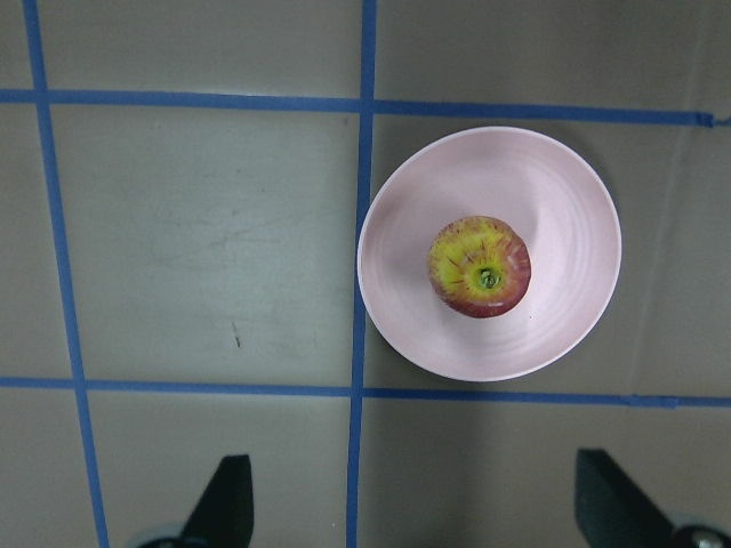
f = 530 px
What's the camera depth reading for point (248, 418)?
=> 47.2 centimeters.
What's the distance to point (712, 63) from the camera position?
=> 38.1 centimeters.
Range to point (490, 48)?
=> 37.9 centimeters.
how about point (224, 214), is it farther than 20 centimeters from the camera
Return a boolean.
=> True
